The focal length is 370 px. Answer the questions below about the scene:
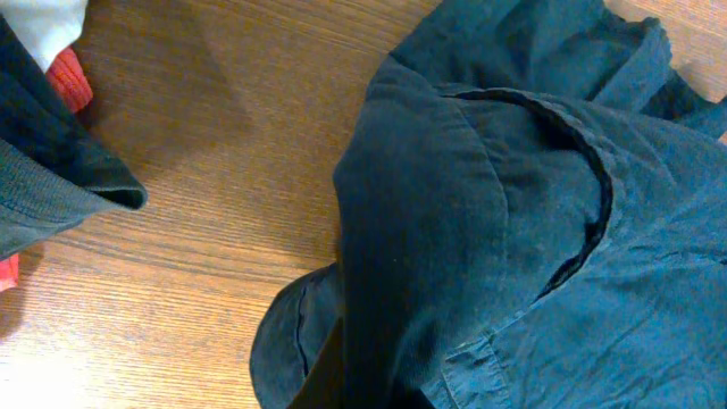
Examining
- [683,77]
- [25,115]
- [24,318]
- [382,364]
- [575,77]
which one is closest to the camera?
[382,364]

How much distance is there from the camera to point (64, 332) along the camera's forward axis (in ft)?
0.69

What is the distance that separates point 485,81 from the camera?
27.1 centimetres

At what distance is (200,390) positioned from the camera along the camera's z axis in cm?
22.9

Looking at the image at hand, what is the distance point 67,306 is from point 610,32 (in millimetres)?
427

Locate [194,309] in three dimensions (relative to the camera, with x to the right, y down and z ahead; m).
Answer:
(-0.106, 0.065, 0.228)

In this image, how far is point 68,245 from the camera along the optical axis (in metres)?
0.21

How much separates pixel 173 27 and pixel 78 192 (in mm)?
129

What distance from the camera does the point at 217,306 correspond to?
231 mm

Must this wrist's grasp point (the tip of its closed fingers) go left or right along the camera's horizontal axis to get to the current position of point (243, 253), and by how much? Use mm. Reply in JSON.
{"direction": "left", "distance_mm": 76}

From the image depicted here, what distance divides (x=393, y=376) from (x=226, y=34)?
0.24 metres

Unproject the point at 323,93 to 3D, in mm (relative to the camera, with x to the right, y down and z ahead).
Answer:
(-28, -74, 246)

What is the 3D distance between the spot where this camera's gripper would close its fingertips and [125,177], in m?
0.14

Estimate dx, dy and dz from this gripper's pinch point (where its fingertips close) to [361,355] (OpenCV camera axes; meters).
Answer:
(0.000, -0.005, -0.023)

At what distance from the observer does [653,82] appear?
0.986 ft

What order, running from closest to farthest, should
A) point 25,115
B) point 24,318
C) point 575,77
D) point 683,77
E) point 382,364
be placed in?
point 382,364 < point 25,115 < point 24,318 < point 575,77 < point 683,77

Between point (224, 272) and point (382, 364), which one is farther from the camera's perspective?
point (224, 272)

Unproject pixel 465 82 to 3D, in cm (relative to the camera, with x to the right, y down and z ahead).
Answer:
(7.3, -8.9, 26.7)

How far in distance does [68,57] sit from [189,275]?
13.8 centimetres

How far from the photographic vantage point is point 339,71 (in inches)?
9.76

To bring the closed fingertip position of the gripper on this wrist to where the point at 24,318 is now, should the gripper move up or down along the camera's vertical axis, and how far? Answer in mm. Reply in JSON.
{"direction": "down", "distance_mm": 30}

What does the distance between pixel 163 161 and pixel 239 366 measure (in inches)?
5.38

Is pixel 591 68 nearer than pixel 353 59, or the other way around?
pixel 353 59

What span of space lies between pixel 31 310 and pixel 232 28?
0.20 m

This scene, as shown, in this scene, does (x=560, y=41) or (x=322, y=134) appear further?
(x=560, y=41)

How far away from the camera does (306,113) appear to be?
0.797ft

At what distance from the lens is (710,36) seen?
322 mm
